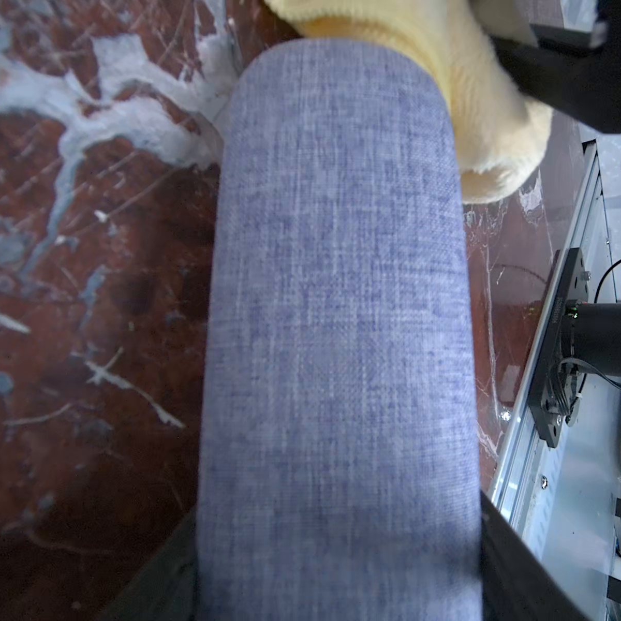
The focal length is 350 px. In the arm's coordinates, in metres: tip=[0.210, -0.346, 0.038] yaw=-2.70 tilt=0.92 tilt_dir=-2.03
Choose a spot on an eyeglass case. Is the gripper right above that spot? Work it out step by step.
Eyeglass case: at (333, 323)
Where the gripper would land: (284, 475)
Gap right in the picture ≈ -0.021 m (measured parallel to the ground, though from here the point appears right of the landing spot)
Gap up in the picture ≈ 0.047 m
Picture right, in the arm's axes = (cos(yaw), sin(yaw)) = (cos(-2.70), sin(-2.70)) = (-0.904, -0.427)
Picture up, in the arm's axes = (-sin(yaw), cos(yaw)) = (0.427, -0.904)
Move = gap right * picture right + gap up * picture up = -0.021 * (-0.904, -0.427) + 0.047 * (0.427, -0.904) = (0.039, -0.034) m
Target = tip + move = (0.210, -0.346) + (0.039, -0.034) = (0.249, -0.380) m
Distance to move = sqrt(0.039^2 + (-0.034)^2) = 0.052 m
Lined up (within 0.02 m)? 0.052 >= 0.02, so no
